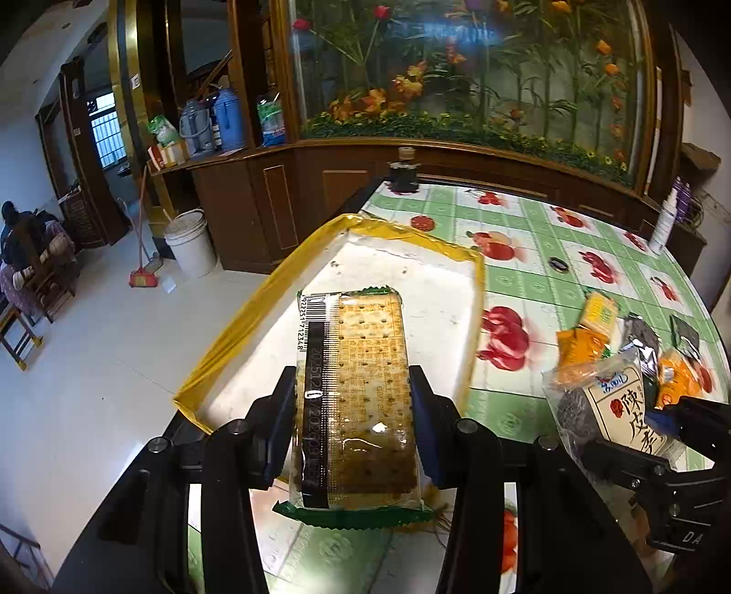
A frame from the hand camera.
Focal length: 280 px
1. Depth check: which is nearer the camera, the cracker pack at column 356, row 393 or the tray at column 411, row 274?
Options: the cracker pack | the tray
the cracker pack
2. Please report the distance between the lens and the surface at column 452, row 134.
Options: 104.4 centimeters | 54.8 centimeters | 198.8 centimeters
104.4 centimeters
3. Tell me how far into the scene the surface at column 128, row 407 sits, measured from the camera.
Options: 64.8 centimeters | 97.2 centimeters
97.2 centimeters
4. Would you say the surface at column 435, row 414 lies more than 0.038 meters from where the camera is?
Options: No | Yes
Yes
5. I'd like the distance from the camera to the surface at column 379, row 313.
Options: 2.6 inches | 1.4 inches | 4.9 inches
4.9 inches
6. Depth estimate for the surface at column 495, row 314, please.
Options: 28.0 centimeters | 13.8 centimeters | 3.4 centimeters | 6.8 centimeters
28.0 centimeters
